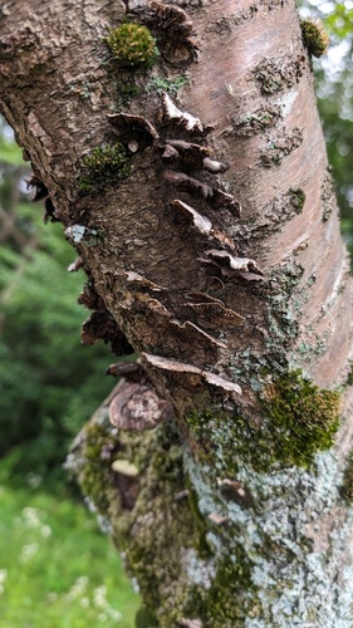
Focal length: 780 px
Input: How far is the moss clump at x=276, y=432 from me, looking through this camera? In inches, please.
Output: Roughly 23.2 inches.
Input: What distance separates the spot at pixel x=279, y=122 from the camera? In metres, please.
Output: Roughly 0.531 metres.
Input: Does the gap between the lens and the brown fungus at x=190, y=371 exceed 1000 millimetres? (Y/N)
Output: N.
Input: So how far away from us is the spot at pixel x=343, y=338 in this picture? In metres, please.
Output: Roughly 0.616 metres.
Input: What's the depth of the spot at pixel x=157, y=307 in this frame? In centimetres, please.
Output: Roughly 54.4 centimetres.
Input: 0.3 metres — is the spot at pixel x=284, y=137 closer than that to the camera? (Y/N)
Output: N.
